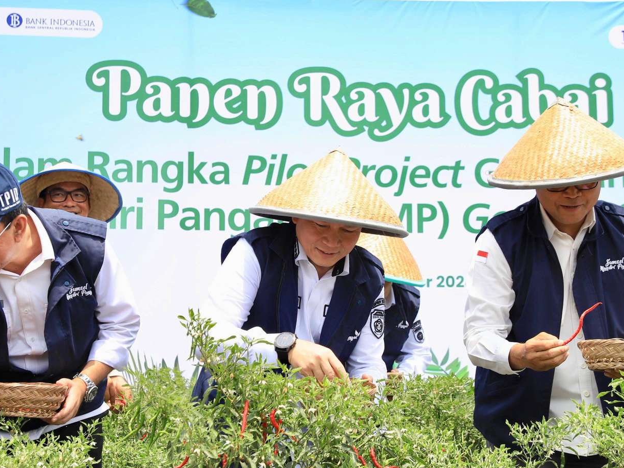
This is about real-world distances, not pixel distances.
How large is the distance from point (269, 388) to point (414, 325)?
107 inches

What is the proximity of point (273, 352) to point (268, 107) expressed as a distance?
3.89m

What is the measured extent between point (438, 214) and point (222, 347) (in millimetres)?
4121

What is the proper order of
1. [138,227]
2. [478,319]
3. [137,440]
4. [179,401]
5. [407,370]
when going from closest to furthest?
1. [179,401]
2. [137,440]
3. [478,319]
4. [407,370]
5. [138,227]

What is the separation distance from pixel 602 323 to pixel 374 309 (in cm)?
75

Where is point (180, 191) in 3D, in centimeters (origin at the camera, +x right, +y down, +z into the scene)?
(-90, -29, 577)

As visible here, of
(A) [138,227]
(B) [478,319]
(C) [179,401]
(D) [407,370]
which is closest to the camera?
(C) [179,401]

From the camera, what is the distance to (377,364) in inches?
107

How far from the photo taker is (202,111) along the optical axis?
230 inches

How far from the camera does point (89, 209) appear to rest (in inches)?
169

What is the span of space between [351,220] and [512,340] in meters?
0.79

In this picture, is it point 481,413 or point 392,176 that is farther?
point 392,176

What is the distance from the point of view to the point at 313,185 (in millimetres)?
2590

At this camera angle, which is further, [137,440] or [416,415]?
[416,415]

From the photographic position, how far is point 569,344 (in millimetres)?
2741

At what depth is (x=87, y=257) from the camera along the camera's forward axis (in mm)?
2677

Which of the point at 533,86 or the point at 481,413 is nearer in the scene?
the point at 481,413

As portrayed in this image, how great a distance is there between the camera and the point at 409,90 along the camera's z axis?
597cm

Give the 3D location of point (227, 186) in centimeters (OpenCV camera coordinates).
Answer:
(-58, -32, 581)

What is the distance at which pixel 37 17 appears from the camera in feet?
18.9

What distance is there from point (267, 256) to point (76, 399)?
70 cm

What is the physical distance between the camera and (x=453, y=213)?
5.91 metres

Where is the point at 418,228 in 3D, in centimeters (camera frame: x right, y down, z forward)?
(75, -4, 590)
